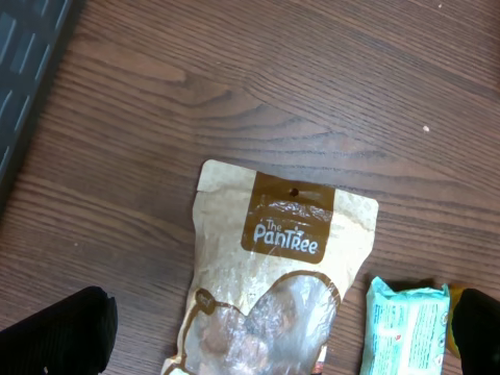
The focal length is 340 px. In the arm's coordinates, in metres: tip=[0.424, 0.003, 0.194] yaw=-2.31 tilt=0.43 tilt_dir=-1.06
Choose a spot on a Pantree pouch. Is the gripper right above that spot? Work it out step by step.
Pantree pouch: at (285, 230)
Spot straight below the gripper: (241, 220)
Gap right in the image ≈ 0.035 m
Gap up in the image ≈ -0.009 m
Image right, in the arm's axes = (cos(yaw), sin(yaw)) = (cos(-2.31), sin(-2.31)) = (-0.674, -0.739)
Image up, in the arm's axes = (-sin(yaw), cos(yaw)) = (0.739, -0.674)
Move = gap right · image right + gap up · image up = 0.035 · (-0.674, -0.739) + (-0.009) · (0.739, -0.674) = (-0.030, -0.020) m
Goal = tip + move = (0.424, 0.003) + (-0.030, -0.020) = (0.394, -0.017) m
Length of the move = √((-0.030)² + (-0.020)²) = 0.036 m
Lined up (within 0.02 m)? 0.036 ≥ 0.02, so no
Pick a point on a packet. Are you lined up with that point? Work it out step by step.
Packet: at (408, 314)
Spot straight below the gripper: (241, 220)
Gap right in the image ≈ 0.143 m
Gap up in the image ≈ -0.083 m
Image right, in the arm's axes = (cos(yaw), sin(yaw)) = (cos(-2.31), sin(-2.31)) = (-0.674, -0.739)
Image up, in the arm's axes = (-sin(yaw), cos(yaw)) = (0.739, -0.674)
Move = gap right · image right + gap up · image up = 0.143 · (-0.674, -0.739) + (-0.083) · (0.739, -0.674) = (-0.158, -0.050) m
Goal = tip + move = (0.424, 0.003) + (-0.158, -0.050) = (0.266, -0.047) m
Length of the move = √((-0.158)² + (-0.050)²) = 0.166 m
Lined up (within 0.02 m)? 0.166 ≥ 0.02, so no
